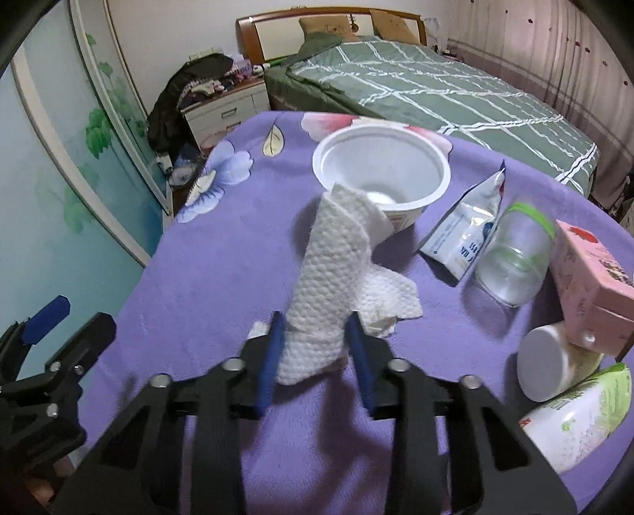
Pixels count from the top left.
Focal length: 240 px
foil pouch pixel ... (467,230)
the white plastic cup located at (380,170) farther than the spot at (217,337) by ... 1.6 inches
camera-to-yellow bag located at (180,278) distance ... no yellow bag in view
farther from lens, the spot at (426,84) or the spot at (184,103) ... the spot at (184,103)
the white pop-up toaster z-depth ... can't see any white pop-up toaster
